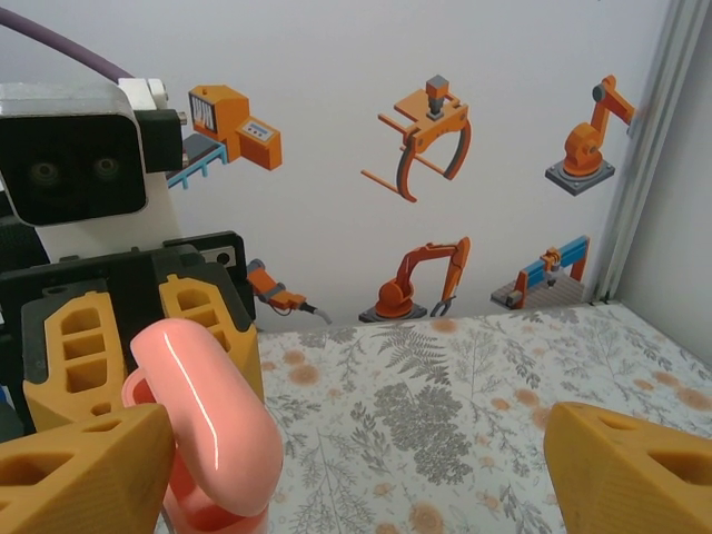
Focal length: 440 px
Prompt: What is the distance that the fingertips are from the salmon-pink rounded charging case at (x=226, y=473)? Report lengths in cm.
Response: roughly 3.1 cm

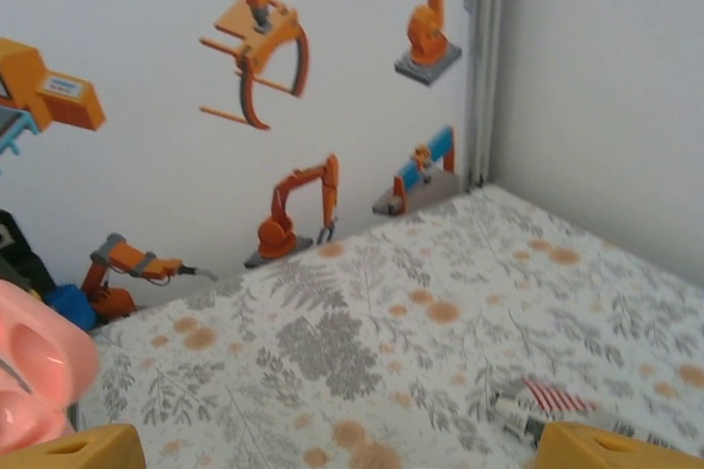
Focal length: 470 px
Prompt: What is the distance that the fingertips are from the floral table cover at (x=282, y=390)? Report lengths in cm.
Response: roughly 43.2 cm

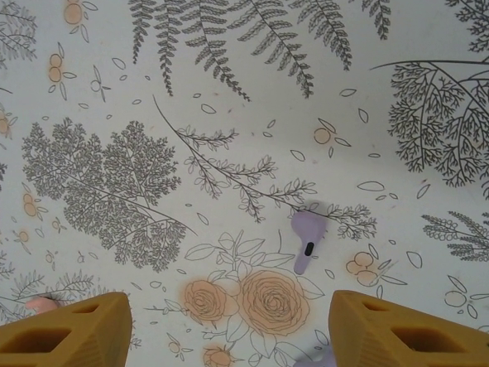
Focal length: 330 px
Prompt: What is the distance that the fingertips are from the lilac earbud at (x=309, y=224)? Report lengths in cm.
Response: roughly 7.1 cm

